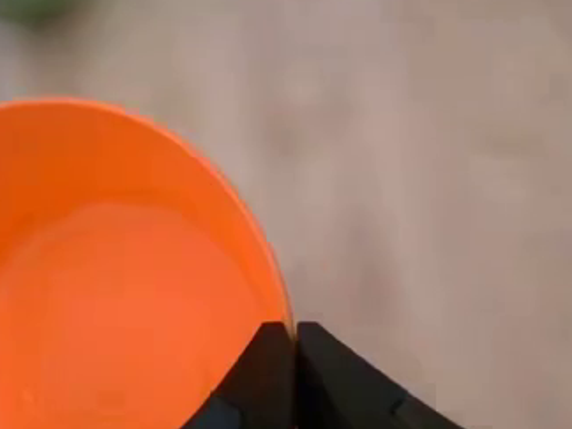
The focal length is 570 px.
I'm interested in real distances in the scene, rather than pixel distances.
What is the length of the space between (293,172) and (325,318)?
3.20 inches

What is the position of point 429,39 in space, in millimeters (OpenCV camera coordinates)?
(77, -94, 325)

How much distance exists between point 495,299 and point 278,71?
172 mm

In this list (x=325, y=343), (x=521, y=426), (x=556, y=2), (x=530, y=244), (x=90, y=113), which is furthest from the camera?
(x=556, y=2)

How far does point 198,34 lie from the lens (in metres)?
0.359

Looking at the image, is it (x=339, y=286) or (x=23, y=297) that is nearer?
(x=23, y=297)

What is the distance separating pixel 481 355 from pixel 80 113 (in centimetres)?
19.9

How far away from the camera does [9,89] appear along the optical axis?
37.3 centimetres

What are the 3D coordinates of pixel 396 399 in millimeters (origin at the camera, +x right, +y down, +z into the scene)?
(14, 24, 73)

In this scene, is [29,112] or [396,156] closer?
[29,112]

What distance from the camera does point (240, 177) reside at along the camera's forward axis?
12.21 inches

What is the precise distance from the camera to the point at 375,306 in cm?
26.7

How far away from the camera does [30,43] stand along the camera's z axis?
1.267ft

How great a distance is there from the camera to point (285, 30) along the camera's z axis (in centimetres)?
34.7

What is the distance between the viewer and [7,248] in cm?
14.5

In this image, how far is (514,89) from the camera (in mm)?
302

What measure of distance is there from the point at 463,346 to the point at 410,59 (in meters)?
0.158

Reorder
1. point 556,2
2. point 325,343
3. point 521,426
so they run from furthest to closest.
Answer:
1. point 556,2
2. point 521,426
3. point 325,343

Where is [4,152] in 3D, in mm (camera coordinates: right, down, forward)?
(-66, -14, 130)

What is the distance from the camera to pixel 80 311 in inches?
5.55

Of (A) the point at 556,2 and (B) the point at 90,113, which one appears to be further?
(A) the point at 556,2
